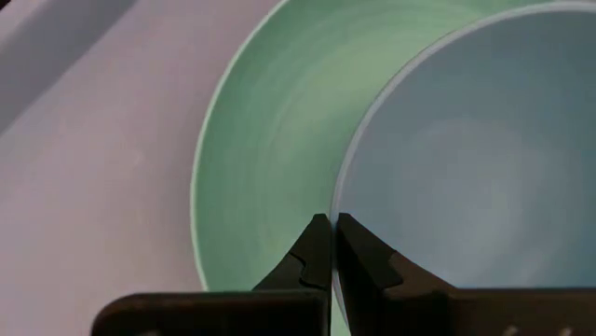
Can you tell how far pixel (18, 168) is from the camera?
Approx. 13.8 cm
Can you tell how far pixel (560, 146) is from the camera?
Approx. 13.5 cm
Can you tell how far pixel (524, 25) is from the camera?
Approx. 10.4 cm
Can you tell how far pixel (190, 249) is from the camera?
Approx. 15.5 cm
